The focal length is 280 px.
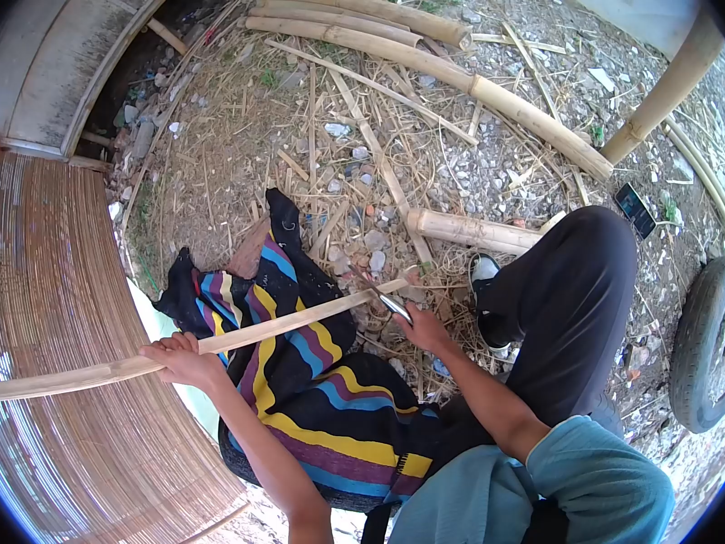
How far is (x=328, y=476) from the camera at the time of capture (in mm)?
349

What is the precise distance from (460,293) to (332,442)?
1.629 ft

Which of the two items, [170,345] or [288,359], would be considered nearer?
[170,345]

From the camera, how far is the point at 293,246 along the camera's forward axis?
779 mm

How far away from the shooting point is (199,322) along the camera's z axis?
3.086ft

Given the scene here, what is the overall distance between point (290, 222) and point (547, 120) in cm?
79.9

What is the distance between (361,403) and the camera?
511 millimetres

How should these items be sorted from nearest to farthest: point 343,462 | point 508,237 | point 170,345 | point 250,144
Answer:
point 170,345 → point 343,462 → point 508,237 → point 250,144

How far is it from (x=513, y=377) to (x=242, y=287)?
81.7 centimetres

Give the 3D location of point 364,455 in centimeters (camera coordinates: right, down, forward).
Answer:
(0.4, 29.4, 37.5)

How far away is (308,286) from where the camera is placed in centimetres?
78.0

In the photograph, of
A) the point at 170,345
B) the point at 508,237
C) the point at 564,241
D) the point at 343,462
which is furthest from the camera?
the point at 508,237

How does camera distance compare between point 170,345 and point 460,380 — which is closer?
point 170,345

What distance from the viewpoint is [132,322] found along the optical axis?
0.999 meters

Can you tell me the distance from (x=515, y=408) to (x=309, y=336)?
1.552 ft

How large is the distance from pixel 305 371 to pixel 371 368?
205 mm

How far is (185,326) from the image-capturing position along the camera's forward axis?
92.6cm

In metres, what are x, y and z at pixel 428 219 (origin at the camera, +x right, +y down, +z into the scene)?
(0.160, -0.127, 0.658)

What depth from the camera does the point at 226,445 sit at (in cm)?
33.7

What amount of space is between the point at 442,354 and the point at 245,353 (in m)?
0.424

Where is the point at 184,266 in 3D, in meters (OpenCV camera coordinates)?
(-0.722, -0.014, 0.964)

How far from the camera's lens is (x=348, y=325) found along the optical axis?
2.381 feet

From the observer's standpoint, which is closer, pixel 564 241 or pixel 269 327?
pixel 564 241
